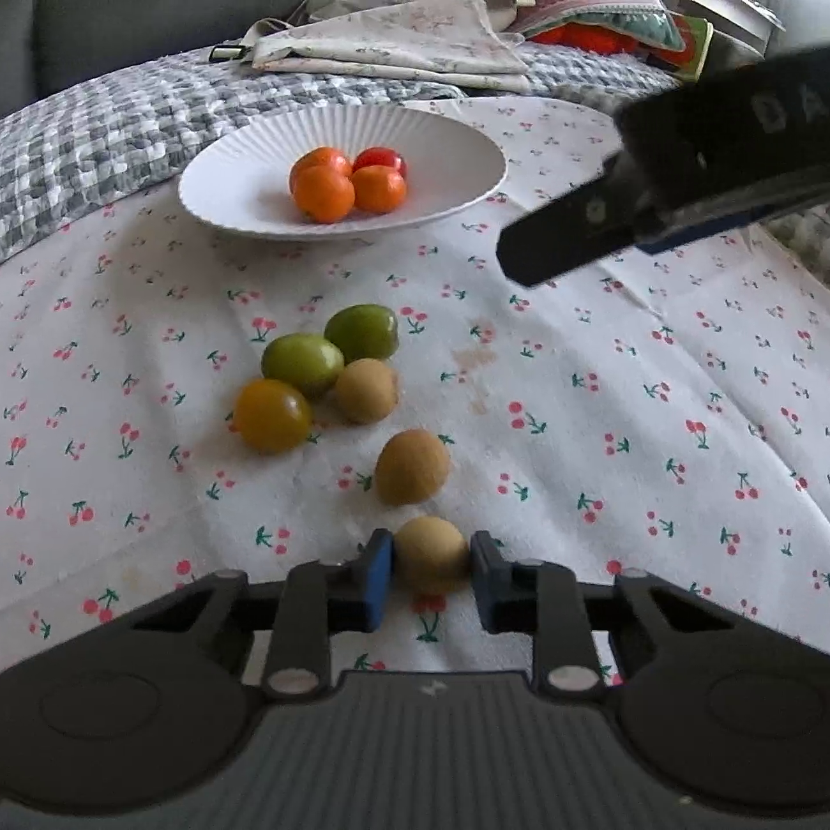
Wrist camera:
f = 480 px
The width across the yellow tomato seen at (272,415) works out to 2.9 cm.
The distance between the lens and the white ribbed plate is 26.8 cm.
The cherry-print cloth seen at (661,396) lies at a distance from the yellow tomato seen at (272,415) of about 18.1 cm.
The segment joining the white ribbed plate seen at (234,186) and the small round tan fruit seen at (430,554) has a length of 27.1 cm.
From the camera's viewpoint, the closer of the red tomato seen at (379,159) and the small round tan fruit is the small round tan fruit.
